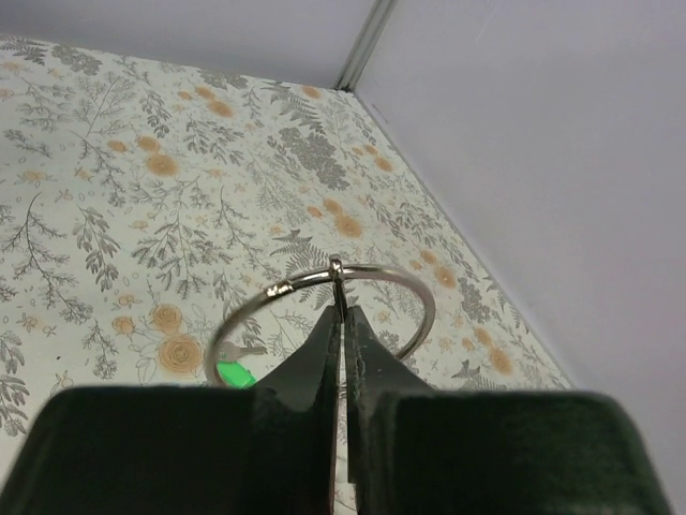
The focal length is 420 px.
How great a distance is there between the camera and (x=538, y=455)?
31 millimetres

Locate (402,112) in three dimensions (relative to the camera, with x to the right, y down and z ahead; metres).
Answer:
(0.114, -0.308, 0.860)

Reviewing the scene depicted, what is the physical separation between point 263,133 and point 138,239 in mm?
302

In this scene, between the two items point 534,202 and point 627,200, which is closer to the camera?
point 627,200

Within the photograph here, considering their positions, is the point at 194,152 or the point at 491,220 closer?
the point at 194,152

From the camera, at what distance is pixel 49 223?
0.409 m

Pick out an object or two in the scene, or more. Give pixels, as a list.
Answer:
- keyring (281, 285)

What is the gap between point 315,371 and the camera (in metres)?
0.087

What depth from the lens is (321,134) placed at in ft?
2.454

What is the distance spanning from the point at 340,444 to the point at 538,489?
6.5 centimetres

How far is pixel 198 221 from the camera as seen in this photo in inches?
19.55

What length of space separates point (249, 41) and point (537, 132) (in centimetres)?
54.1

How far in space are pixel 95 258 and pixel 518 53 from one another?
2.173 ft

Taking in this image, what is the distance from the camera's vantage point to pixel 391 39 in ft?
2.805

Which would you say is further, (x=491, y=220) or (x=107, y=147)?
(x=491, y=220)

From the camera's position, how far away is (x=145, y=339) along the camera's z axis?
382 millimetres

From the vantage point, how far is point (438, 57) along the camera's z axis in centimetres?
77.4

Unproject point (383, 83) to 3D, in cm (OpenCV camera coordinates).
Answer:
(7.7, -38.1, 88.9)
